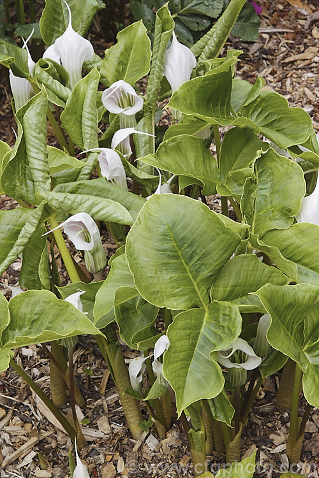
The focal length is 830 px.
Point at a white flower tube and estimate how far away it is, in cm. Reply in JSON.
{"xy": [22, 83], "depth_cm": 121.9}
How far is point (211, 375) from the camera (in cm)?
93.6
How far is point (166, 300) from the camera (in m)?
0.96
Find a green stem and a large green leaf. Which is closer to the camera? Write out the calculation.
Green stem: at (295, 406), depth ≈ 108.9 cm
Large green leaf: at (177, 250), depth ≈ 95.9 cm
Depths: 95.9 < 108.9
Closer to the camera: large green leaf
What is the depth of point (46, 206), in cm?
104.6
